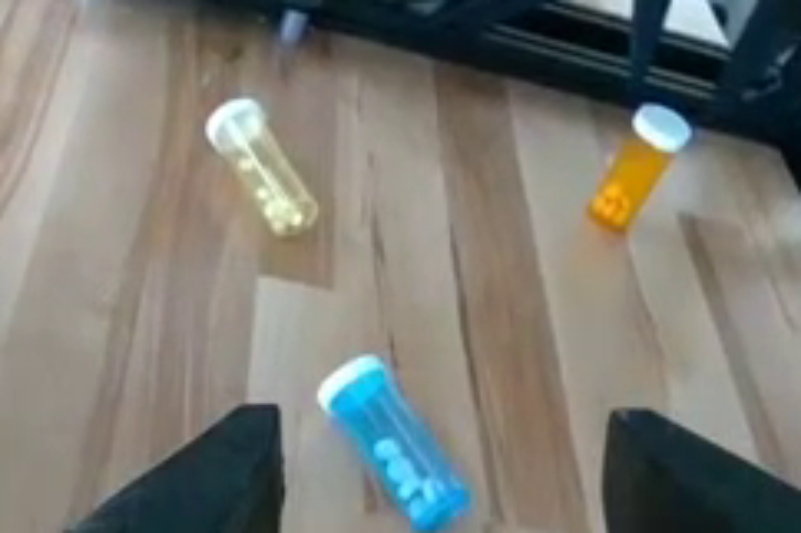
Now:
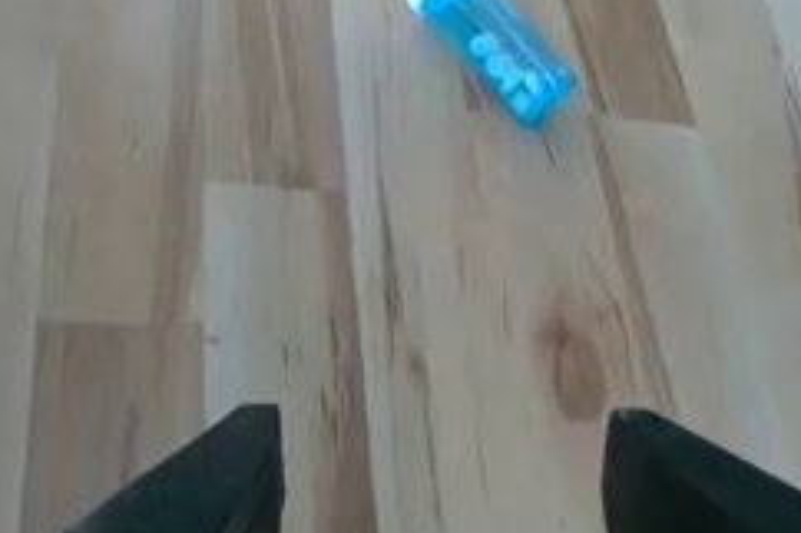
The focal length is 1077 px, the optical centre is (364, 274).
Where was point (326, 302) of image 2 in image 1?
out of view
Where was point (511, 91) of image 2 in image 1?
[408, 496]
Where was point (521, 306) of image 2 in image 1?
out of view
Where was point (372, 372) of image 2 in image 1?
out of view
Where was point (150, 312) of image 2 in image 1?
out of view
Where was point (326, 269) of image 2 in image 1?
out of view
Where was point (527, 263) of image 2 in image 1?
out of view
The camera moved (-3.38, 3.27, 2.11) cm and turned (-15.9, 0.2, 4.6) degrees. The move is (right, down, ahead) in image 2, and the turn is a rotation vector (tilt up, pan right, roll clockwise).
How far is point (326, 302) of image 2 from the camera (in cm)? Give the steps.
In image 1: out of view, so can't triangulate
Estimated depth ≈ 30.9 cm
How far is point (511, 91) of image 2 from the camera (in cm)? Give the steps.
In image 1: (408, 496)
Lens distortion: small
Without the rotation = (408, 496) rotated by (15.9, -0.2, -4.6) degrees = (409, 190)
Parallax in x = 409 − 511 = -102 px
Pixels from centre = 409 − 364 = 45 px
Depth = (focal length × move right − pixels from centre × move ahead) ÷ parallax = (1077 × (-3.38) − 45 × 2.11) ÷ (-102) = (-3640.26 − 94.95) ÷ (-102) = -3735.21 ÷ (-102) = 36.6 cm
